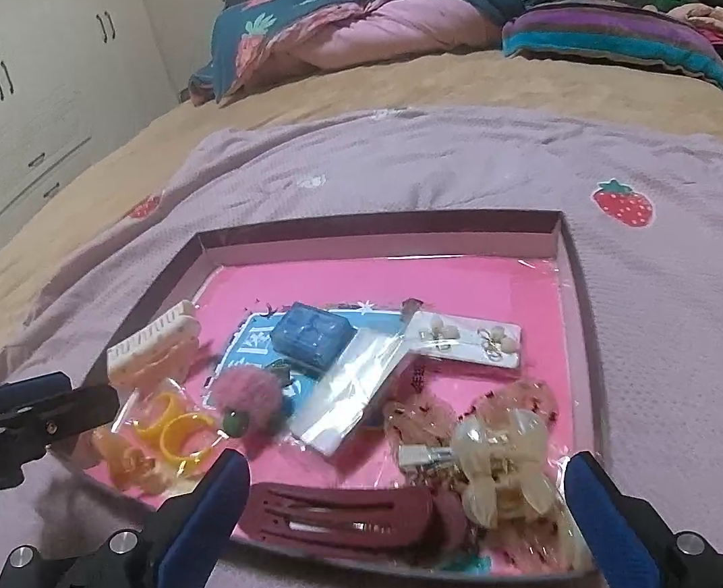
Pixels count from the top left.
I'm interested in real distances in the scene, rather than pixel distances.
How far is the point at 52,285 from the point at 274,519? 439 mm
How far is the point at 440,494 from the point at 596,53? 1077 mm
How far is the point at 401,150 from the point at 588,117? 295 mm
What distance is the point at 52,285 from the camera at? 412 mm
Estimate how far from the lens the point at 274,519 is. 169 mm
Work out how far the point at 440,494 is from the camera's viewpoint. 138 mm
Need depth of the point at 401,150 from the camera. 457 mm
